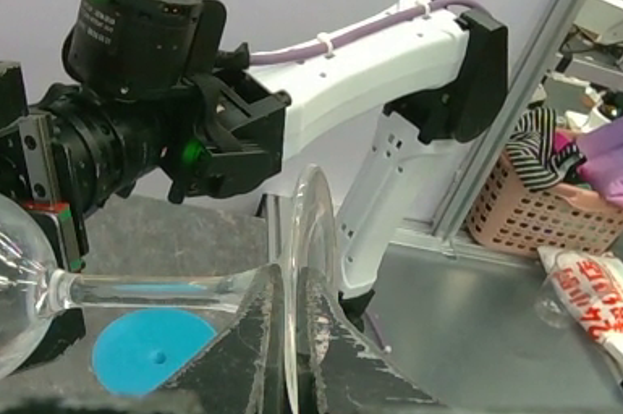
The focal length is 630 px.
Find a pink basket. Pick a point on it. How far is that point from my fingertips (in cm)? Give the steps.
Where the fingertips would meet: at (291, 271), depth ≈ 14.9 cm
Pink basket: at (512, 219), depth ≈ 99.9 cm
Forward = object depth - fingertip depth = 99.9 - 14.9 = 85.0 cm
Right of the fingertips ≈ 33.6 cm
Down from the fingertips ≈ 2.8 cm
Straight-line distance = sqrt(forward^2 + right^2 + down^2) = sqrt(85.0^2 + 33.6^2 + 2.8^2) = 91.4 cm
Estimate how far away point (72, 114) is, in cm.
29.9
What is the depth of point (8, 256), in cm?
24.9
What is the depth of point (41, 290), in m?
0.248
